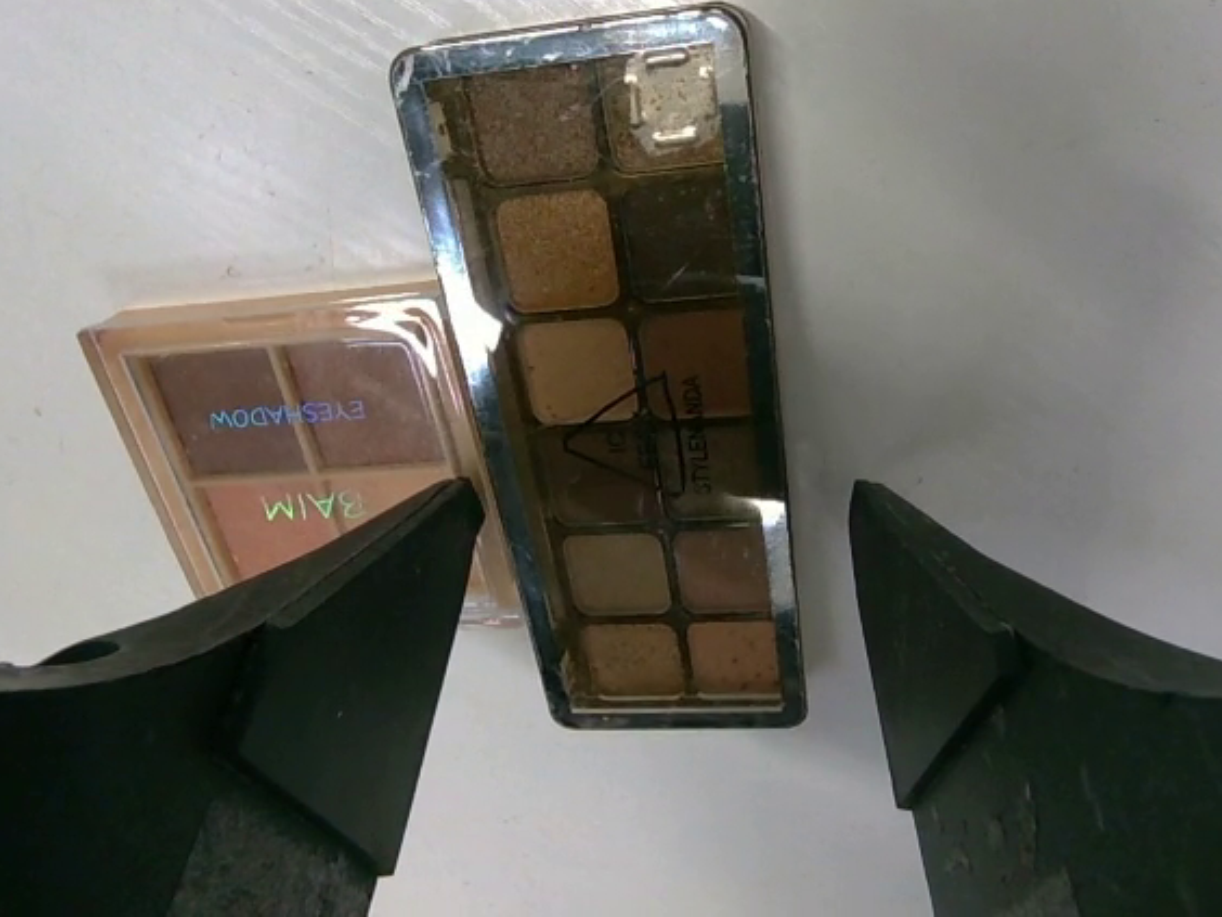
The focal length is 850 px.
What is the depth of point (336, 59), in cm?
13.1
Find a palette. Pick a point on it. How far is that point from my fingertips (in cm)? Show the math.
Where the fingertips would meet: pixel (657, 500), depth ~ 14.9 cm
Palette: pixel (581, 152), depth ~ 12.7 cm
Ahead = object depth - fingertip depth = 12.7 - 14.9 = -2.2 cm
Right of the fingertips ~ -1.0 cm
Down from the fingertips ~ -5.5 cm
Distance = sqrt(ahead**2 + right**2 + down**2) = sqrt((-2.2)**2 + (-1.0)**2 + (-5.5)**2) = 6.0 cm
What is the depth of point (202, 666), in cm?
7.0
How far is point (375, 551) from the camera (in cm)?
10.8
